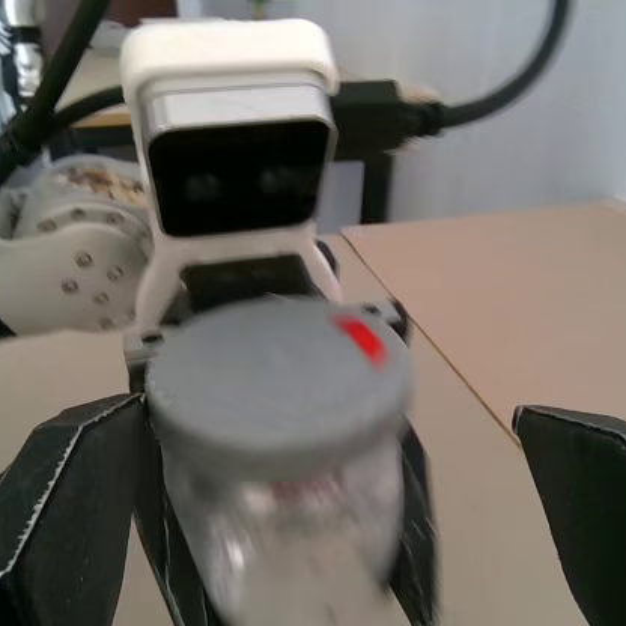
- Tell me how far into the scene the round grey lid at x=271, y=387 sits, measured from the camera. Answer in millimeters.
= 101
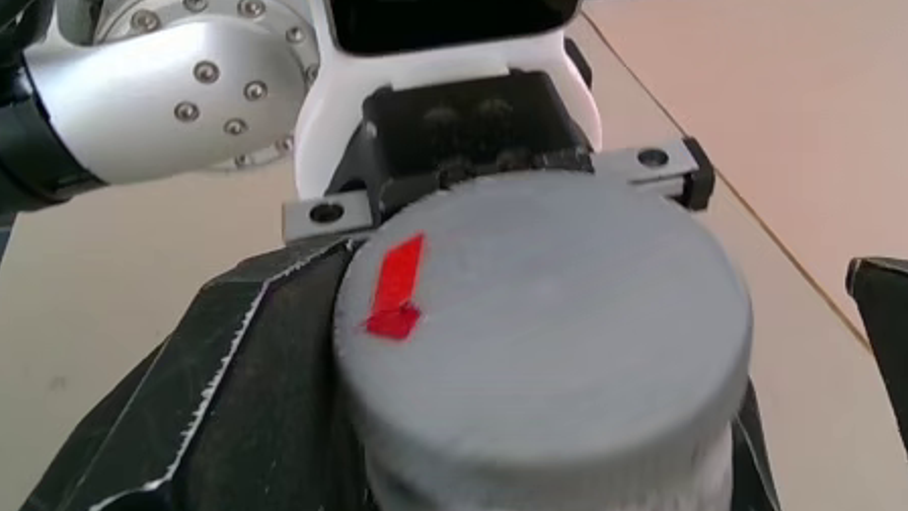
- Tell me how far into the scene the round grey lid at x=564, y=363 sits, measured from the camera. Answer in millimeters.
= 81
